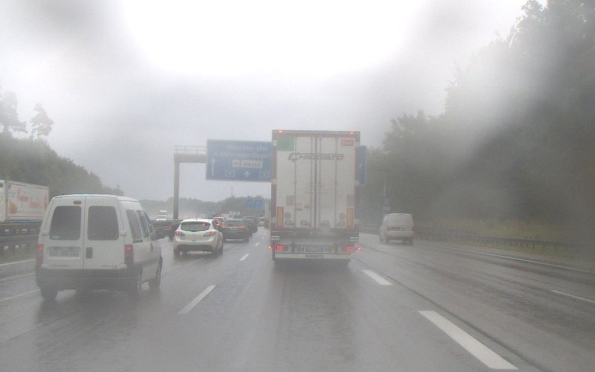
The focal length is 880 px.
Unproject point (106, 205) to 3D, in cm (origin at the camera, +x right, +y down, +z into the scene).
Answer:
(-335, 33, 1556)

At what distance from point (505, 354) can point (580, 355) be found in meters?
0.91

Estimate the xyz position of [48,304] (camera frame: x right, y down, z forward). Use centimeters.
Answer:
(-431, 196, 1528)

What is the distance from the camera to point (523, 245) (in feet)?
182

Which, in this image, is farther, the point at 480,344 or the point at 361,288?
the point at 361,288

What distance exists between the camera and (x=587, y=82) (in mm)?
60147

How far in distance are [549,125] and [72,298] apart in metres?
61.0

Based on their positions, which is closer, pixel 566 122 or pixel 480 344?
pixel 480 344

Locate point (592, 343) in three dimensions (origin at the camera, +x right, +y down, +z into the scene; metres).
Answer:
(3.78, 1.92, 11.15)

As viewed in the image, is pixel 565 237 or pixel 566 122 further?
pixel 566 122

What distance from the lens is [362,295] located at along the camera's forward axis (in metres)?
25.6

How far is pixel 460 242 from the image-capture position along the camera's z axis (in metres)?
70.1

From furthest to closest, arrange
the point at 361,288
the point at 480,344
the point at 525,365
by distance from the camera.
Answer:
the point at 361,288, the point at 480,344, the point at 525,365

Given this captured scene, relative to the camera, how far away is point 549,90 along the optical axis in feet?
231

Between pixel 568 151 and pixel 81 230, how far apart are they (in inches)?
2427

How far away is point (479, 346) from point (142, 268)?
7.59 m

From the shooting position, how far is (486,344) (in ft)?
35.6

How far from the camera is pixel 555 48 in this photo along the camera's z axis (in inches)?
2853

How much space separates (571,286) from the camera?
68.0 feet

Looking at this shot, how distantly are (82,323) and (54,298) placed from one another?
2.14 ft

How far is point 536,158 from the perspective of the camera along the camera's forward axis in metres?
79.2

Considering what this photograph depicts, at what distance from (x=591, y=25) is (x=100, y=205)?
6075 centimetres

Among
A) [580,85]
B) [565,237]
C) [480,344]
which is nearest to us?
[480,344]
